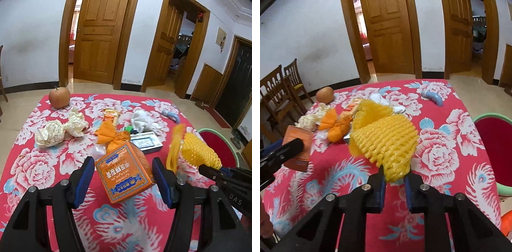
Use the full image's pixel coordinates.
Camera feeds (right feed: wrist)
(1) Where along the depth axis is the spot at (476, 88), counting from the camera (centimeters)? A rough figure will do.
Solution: about 134 centimeters
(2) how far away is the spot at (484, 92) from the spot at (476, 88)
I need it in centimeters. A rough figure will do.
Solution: about 15 centimeters
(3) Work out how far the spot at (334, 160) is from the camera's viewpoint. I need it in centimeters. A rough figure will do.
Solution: about 22 centimeters
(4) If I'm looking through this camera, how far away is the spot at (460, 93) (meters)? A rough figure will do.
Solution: about 1.29 meters
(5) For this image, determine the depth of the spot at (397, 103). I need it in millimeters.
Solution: about 315 millimeters
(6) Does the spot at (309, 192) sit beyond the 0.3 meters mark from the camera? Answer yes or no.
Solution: no
